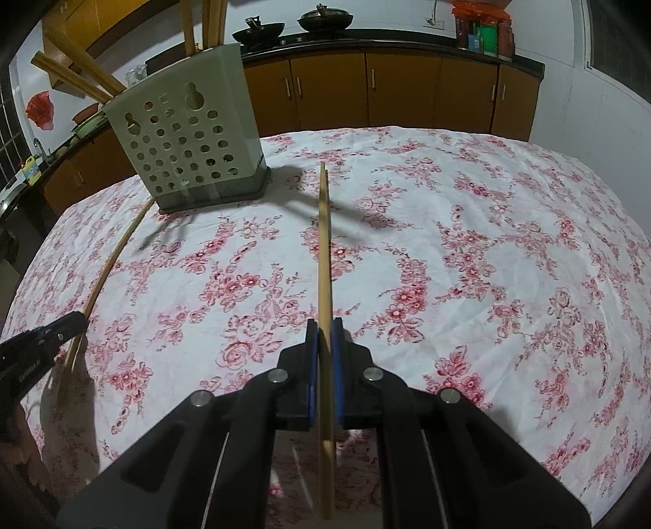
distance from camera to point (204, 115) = 15.6 cm
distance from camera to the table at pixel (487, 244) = 16.0 cm
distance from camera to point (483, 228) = 17.1 cm
